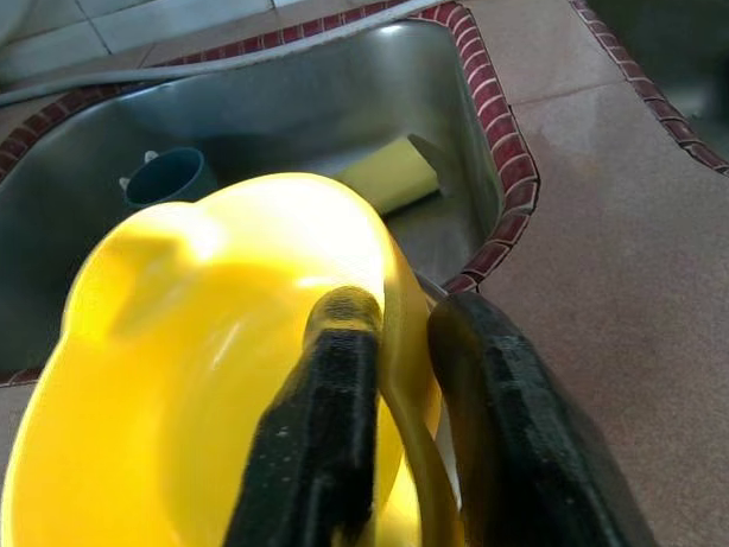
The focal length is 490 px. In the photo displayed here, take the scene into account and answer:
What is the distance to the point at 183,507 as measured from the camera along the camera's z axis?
14.9 cm

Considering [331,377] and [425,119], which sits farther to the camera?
[425,119]

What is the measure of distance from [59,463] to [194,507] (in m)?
0.040

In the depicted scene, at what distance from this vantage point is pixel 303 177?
139mm

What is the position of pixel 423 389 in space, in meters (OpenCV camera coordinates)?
(0.011, 0.022, 0.089)

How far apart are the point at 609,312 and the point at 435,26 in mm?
308

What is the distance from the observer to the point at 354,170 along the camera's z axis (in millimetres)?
487

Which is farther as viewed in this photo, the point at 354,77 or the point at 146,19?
the point at 146,19

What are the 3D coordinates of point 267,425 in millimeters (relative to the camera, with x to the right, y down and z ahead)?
(-13, 20, 64)

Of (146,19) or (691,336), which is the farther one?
(146,19)

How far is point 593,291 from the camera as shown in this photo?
6.84 inches

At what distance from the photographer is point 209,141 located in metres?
0.498

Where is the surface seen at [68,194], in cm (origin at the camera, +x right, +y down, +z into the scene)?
(-28.7, -7.7, 46.5)

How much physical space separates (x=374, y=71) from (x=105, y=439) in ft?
1.262

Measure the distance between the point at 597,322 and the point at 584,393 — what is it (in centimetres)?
2.8

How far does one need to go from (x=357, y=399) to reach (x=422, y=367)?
0.029m

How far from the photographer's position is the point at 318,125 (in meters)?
0.485

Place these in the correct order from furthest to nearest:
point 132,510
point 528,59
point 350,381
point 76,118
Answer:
1. point 76,118
2. point 528,59
3. point 132,510
4. point 350,381

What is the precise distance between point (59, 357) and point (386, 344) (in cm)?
12.1

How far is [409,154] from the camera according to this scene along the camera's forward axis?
47.3 centimetres

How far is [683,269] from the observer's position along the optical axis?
169 mm

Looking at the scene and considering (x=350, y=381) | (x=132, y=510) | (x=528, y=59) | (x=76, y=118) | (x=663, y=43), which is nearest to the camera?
(x=350, y=381)

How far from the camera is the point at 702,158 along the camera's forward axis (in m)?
0.202
